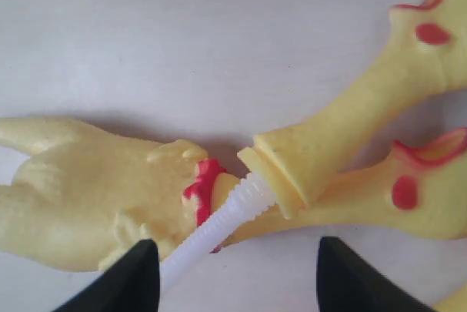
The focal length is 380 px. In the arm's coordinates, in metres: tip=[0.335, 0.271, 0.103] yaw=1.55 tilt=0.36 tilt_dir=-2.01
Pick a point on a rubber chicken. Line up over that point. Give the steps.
Rubber chicken: pixel (431, 56)
Spot straight below the gripper: (281, 212)
Error right in the image ≈ 0.058 m
Error up in the image ≈ 0.071 m
Image right, in the arm's axes = (cos(yaw), sin(yaw)) = (cos(1.55), sin(1.55)) = (0.021, 1.000)
Image up, in the arm's axes = (-sin(yaw), cos(yaw)) = (-1.000, 0.021)
Move = error right × image right + error up × image up = 0.058 × (0.021, 1.000) + 0.071 × (-1.000, 0.021) = (-0.070, 0.059) m
Target = tip + move = (0.335, 0.271) + (-0.070, 0.059) = (0.265, 0.330) m
Distance to move = √((-0.070)² + 0.059²) = 0.092 m
Lined up already (within 0.02 m)? 0.092 ≥ 0.02, so no
